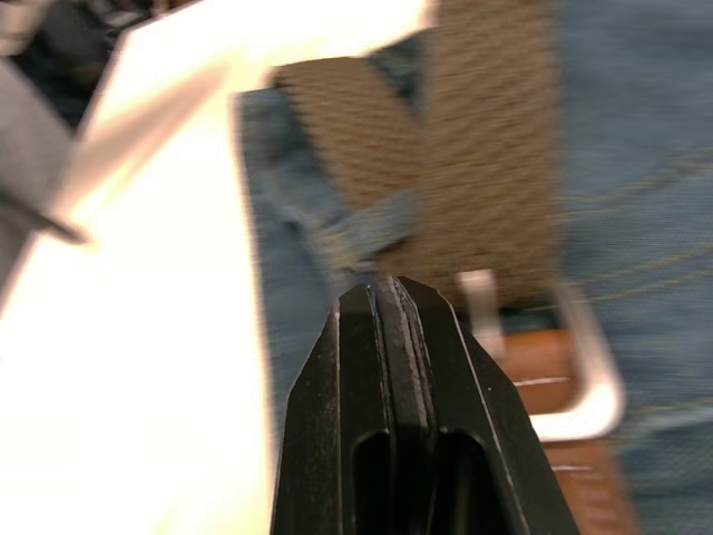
The z-distance from the camera to pixel (178, 226) is 204 mm.
Looking through the camera, pixel (211, 263) is about 178 mm away.
Seen from the camera, pixel (253, 437) lies at a depth of 123 mm.
Between pixel (182, 499) and pixel (203, 252), the more distant from the lens is pixel (203, 252).
